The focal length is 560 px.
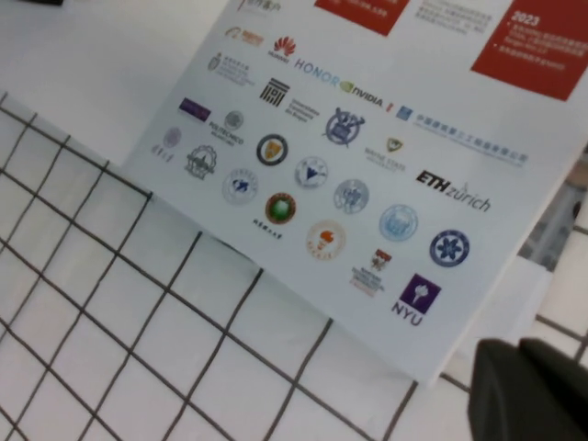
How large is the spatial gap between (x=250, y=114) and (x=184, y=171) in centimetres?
5.3

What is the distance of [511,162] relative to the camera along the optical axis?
0.864 feet

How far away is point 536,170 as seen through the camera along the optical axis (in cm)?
25.8

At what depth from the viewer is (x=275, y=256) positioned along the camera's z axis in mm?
306

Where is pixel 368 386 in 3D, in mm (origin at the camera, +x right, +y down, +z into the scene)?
(36, 74, 268)

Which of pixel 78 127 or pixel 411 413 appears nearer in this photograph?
pixel 411 413

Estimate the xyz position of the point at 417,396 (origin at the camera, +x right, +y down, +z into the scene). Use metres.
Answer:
(0.057, 0.075, 0.256)

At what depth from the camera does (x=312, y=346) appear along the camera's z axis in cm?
28.7

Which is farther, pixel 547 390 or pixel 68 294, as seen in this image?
pixel 68 294

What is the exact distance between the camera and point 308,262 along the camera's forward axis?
0.970 ft

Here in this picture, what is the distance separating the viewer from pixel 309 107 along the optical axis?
317 millimetres

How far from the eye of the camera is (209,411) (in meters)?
0.30

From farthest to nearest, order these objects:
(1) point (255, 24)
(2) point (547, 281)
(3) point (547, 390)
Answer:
(1) point (255, 24), (2) point (547, 281), (3) point (547, 390)

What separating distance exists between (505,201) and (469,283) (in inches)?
1.64

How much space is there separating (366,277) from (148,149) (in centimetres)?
16.9

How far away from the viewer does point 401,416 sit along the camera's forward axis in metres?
0.26

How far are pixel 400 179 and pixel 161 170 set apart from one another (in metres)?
0.15

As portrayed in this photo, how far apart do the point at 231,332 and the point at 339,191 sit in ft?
0.33

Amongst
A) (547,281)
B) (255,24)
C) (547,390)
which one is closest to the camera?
(547,390)

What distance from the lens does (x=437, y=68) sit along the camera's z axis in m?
0.29

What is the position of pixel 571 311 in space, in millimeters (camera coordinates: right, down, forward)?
(118, 34, 239)

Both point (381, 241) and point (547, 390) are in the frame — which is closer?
point (547, 390)

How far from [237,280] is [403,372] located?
10.9cm
